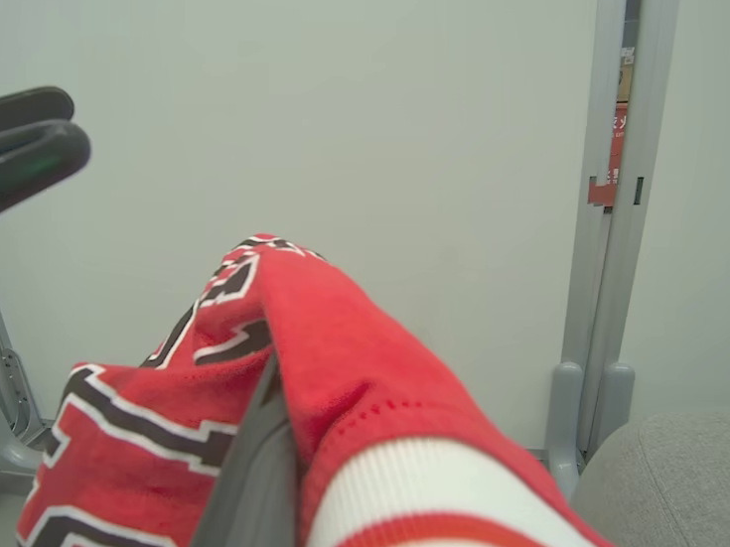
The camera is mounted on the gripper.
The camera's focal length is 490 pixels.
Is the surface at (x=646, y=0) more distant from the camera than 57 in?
no
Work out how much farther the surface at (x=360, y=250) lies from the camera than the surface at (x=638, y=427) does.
9.9 in
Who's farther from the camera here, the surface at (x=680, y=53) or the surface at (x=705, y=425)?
the surface at (x=680, y=53)
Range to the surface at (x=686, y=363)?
28.4 in
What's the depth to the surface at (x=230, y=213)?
28.0 in
